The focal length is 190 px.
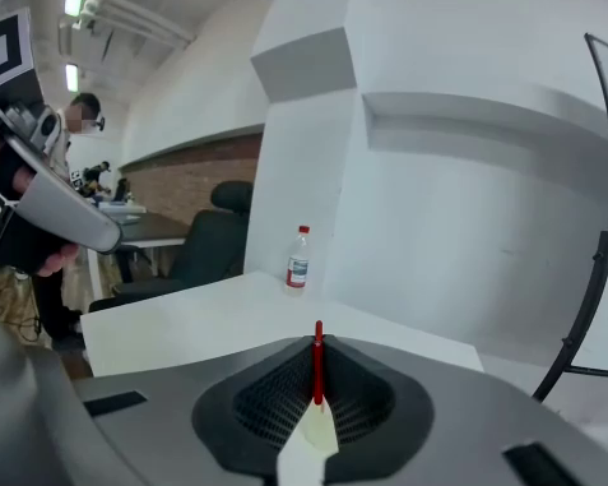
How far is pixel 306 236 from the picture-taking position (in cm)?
57.5

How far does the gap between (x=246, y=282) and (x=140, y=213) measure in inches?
81.17

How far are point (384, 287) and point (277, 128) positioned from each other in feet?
2.45

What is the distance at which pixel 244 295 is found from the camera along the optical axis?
56.0 cm

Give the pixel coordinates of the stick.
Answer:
(319, 365)

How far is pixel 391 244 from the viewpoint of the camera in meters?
0.66

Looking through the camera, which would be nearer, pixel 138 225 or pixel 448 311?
pixel 448 311

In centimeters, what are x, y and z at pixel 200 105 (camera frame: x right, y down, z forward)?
(-78.7, -101.8, 116.7)

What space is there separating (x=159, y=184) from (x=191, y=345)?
234.1cm

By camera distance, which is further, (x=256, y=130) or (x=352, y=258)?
(x=256, y=130)

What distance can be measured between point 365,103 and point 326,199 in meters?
0.38

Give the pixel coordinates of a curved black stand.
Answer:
(604, 260)

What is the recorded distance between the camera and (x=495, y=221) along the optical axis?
1.489ft

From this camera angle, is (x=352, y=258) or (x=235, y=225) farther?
(x=235, y=225)

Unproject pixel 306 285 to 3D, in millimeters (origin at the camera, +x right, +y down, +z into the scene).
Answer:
(8, 145, 655)

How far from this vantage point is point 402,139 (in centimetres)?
59.8

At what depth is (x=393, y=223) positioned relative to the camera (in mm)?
647

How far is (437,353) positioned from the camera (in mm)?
374

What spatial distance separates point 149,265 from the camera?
2039mm
